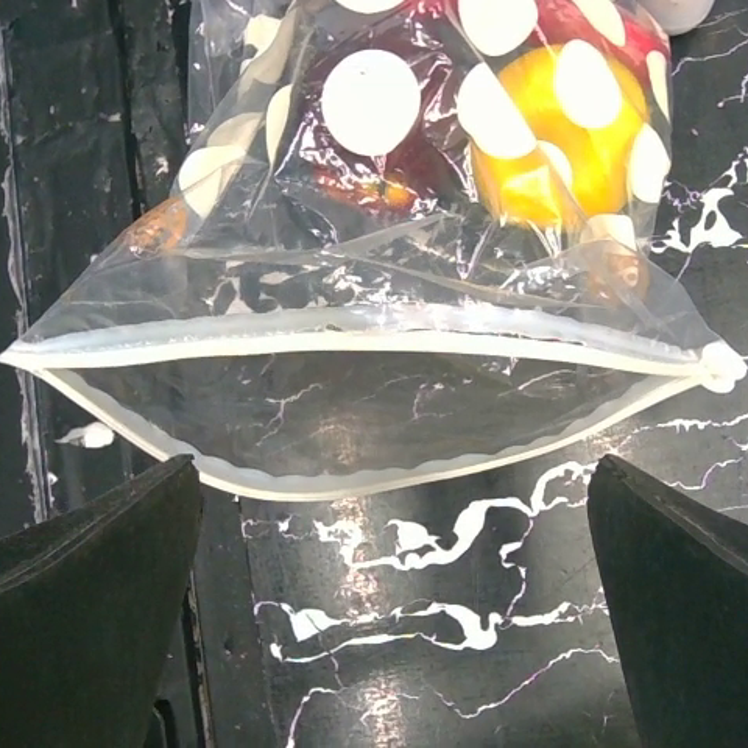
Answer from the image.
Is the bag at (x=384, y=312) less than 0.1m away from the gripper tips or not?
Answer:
yes
